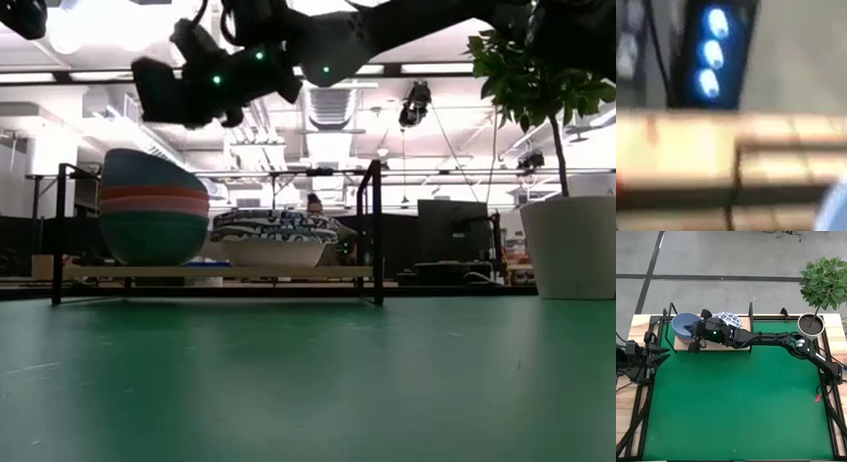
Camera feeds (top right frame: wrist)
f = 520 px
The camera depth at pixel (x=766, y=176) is 427 mm.
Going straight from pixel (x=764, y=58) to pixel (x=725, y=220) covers 2018 mm.
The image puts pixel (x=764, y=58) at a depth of 2369 mm.
